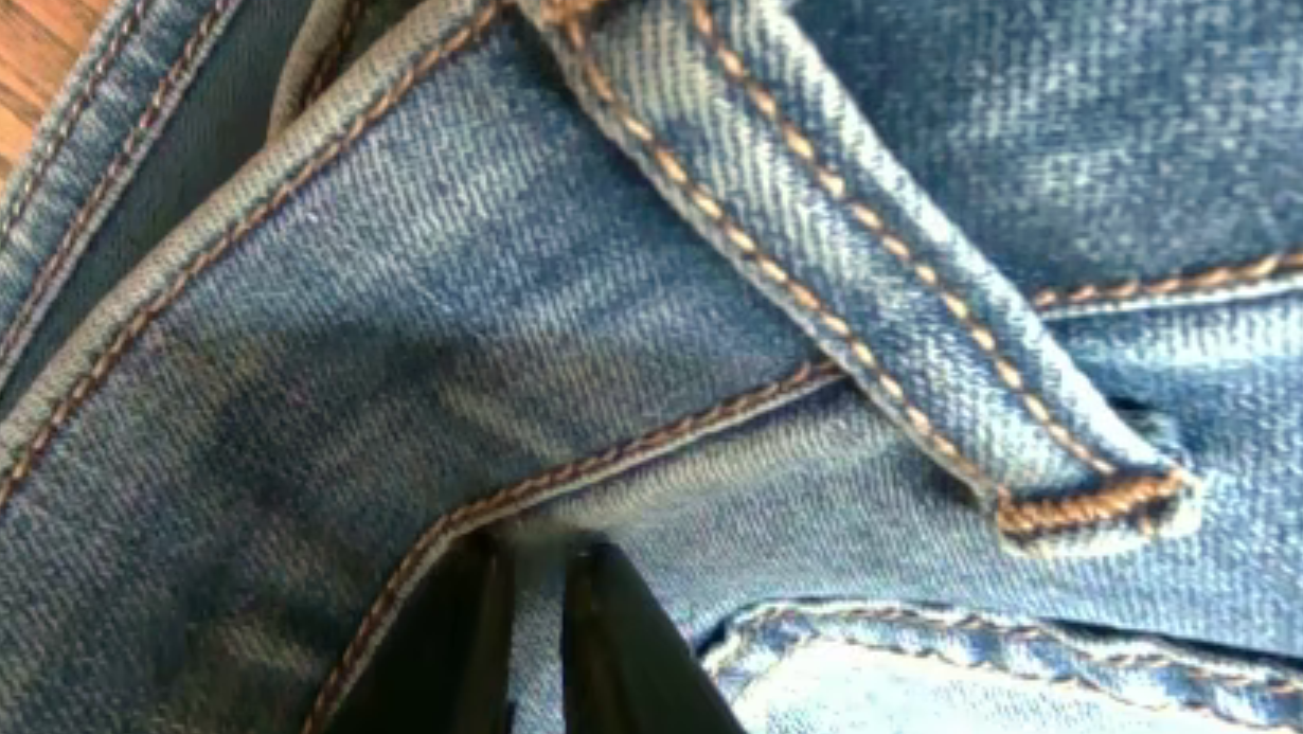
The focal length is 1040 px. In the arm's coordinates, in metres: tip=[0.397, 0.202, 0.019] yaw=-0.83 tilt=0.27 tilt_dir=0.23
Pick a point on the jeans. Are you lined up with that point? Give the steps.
Jeans: at (799, 147)
Where the gripper would land: (529, 565)
Gap right in the image ≈ 0.017 m
Gap up in the image ≈ 0.043 m
Image right, in the arm's axes = (cos(yaw), sin(yaw)) = (cos(-0.83), sin(-0.83)) = (0.675, -0.738)
Image up, in the arm's axes = (-sin(yaw), cos(yaw)) = (0.738, 0.675)
Move = gap right * image right + gap up * image up = 0.017 * (0.675, -0.738) + 0.043 * (0.738, 0.675) = (0.043, 0.016) m
New position = tip + move = (0.397, 0.202) + (0.043, 0.016) = (0.440, 0.218) m
Length of the move = sqrt(0.043^2 + 0.016^2) = 0.046 m
Lined up (within 0.02 m)? 0.046 >= 0.02, so no
